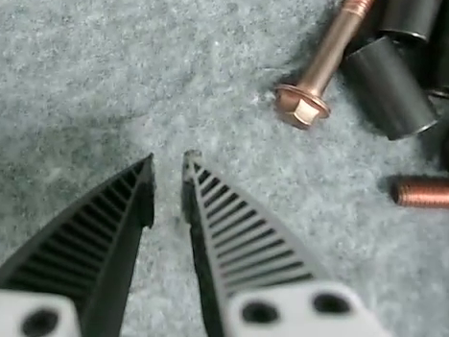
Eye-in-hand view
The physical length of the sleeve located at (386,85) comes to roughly 3.4 cm.
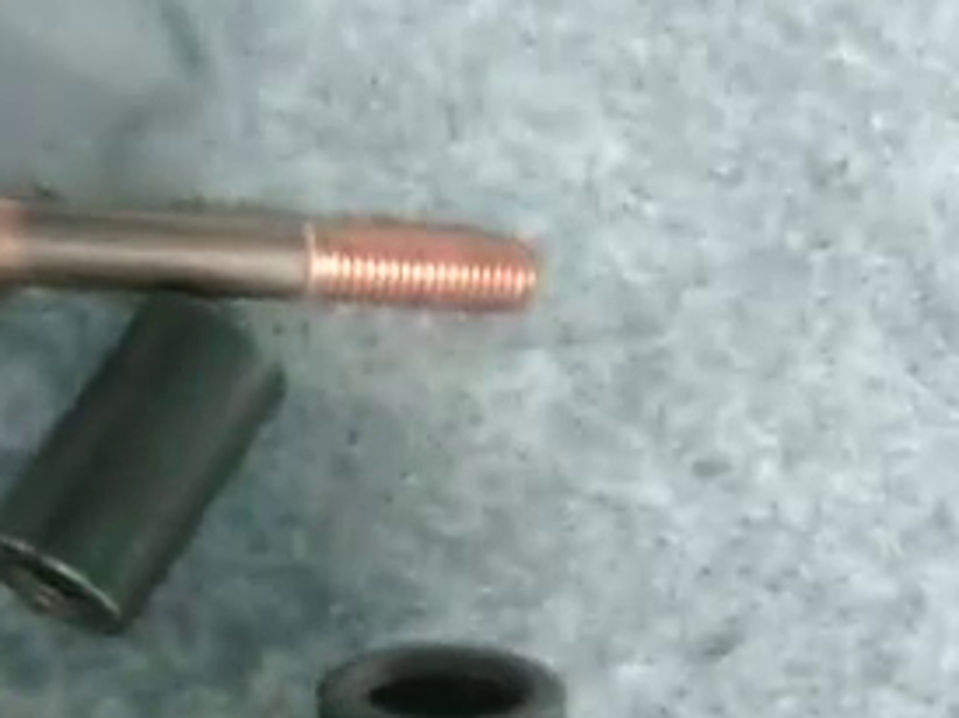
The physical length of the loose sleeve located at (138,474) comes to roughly 3.8 cm.
